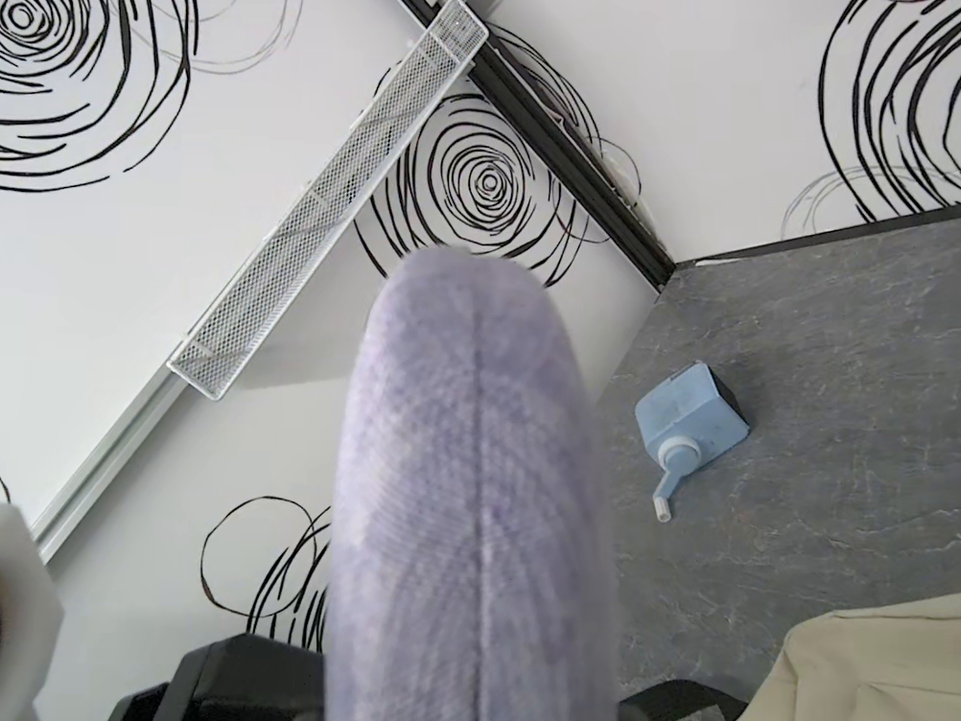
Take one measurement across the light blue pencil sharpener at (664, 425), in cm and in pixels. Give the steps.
Physical size ≈ 7.6 cm
Edge pixels: (639, 402), (705, 463)
Apparent size = √((705 − 639)² + (463 − 402)²) = 90 px
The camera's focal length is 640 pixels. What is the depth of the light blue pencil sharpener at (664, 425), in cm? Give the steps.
Distance from the camera = focal length × physical size ÷ apparent size = 640 × 7.6 ÷ 90 = 54.0 cm
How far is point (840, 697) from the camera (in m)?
0.329
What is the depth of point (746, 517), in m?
0.507
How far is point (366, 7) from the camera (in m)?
0.718
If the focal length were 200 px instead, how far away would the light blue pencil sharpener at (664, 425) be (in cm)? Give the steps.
Distance from the camera = focal length × physical size ÷ apparent size = 200 × 7.6 ÷ 90 = 16.9 cm
